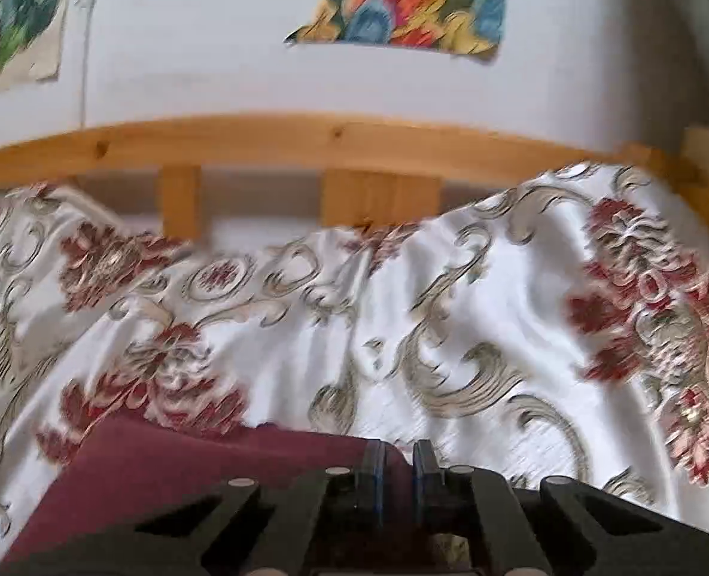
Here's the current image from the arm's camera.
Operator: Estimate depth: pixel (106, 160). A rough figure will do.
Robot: 46 centimetres
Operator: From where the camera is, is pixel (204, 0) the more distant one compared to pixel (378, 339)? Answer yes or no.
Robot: yes
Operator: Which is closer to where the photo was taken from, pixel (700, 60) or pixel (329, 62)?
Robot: pixel (700, 60)
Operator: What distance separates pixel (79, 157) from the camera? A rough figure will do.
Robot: 46 centimetres
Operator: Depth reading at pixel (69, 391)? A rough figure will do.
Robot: 27 centimetres
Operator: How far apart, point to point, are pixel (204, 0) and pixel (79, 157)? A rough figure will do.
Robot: 24 centimetres
